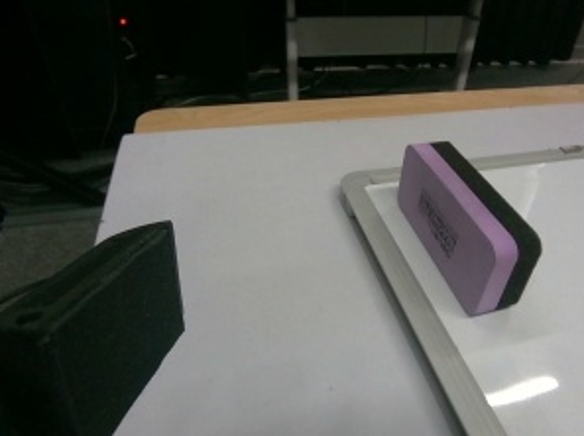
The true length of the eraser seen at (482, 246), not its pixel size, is 4.2in.
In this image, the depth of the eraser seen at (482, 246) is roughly 8.2in.
